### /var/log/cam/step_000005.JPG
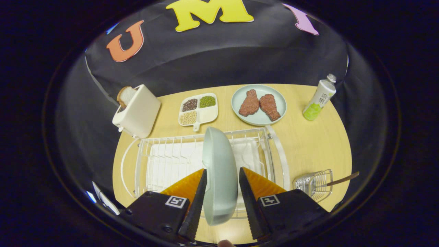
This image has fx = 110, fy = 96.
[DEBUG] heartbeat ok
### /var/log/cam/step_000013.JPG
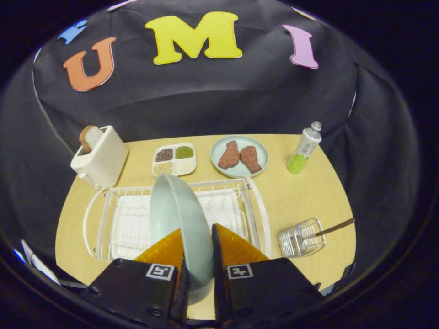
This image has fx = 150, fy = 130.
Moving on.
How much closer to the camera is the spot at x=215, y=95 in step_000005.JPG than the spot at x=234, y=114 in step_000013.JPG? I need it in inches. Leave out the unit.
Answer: 8.0
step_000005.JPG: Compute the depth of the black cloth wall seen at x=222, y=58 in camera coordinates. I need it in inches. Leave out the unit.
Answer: 17.6
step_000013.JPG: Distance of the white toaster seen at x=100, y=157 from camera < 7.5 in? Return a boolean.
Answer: False
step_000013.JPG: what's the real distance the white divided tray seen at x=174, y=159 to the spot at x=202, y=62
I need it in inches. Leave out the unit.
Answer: 18.4
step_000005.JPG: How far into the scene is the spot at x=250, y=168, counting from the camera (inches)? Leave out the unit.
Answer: 11.0
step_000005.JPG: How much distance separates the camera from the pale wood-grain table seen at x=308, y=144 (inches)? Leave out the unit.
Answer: 11.3
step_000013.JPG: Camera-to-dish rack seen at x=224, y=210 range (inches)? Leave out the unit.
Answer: 15.3
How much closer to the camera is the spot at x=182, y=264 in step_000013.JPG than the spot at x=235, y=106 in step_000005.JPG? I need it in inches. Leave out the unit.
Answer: 13.5
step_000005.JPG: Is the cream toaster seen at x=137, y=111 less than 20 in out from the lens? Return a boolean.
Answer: True
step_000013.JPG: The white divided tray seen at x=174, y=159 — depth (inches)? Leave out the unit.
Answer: 20.6
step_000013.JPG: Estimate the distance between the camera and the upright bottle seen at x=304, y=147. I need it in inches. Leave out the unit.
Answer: 15.4
